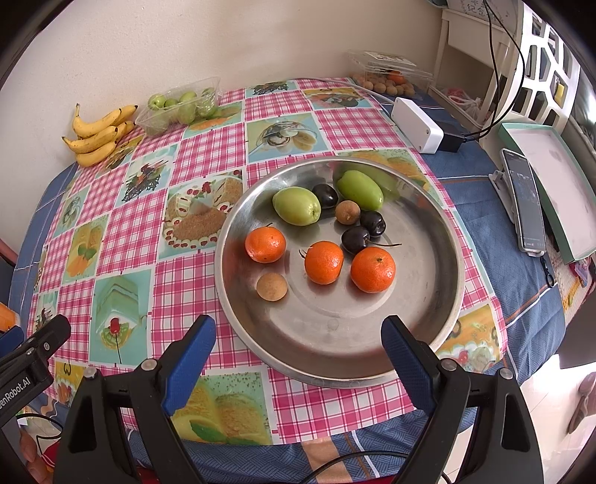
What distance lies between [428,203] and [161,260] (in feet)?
0.995

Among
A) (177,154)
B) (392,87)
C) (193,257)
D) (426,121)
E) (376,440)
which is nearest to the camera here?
(376,440)

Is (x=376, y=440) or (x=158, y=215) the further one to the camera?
(x=158, y=215)

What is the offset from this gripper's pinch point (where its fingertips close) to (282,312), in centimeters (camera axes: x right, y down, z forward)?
(-1.4, 1.4, 7.0)

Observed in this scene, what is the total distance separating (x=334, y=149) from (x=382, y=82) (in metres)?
0.301

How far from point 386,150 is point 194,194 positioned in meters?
0.275

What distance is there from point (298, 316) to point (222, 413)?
113 mm

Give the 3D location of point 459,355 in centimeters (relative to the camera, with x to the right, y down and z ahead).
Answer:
(15.5, 9.5, 16.1)

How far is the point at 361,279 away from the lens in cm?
18.3

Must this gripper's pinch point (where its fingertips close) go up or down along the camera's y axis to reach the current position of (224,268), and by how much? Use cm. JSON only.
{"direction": "up", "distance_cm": 2.6}

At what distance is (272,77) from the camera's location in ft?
1.367

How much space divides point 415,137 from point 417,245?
194 millimetres

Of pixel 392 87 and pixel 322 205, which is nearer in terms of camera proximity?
pixel 322 205

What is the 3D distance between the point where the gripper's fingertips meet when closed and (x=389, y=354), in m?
0.056

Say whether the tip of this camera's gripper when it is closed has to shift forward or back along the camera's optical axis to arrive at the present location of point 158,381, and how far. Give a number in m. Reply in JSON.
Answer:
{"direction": "back", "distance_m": 0.072}

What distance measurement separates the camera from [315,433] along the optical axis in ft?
0.473

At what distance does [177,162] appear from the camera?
311 mm

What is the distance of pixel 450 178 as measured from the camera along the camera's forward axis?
0.262 m

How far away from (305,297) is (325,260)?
4.3 centimetres

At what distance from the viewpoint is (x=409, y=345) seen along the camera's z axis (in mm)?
80

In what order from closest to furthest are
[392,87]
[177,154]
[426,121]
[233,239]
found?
[233,239] → [426,121] → [177,154] → [392,87]

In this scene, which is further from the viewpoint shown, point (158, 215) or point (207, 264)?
point (158, 215)

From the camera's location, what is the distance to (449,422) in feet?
0.132

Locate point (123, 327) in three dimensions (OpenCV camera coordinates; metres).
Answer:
(-0.197, 0.082, 0.196)

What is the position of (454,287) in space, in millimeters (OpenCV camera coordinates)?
(140, 29, 167)

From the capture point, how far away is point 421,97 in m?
0.379

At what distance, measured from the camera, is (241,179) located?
0.276m
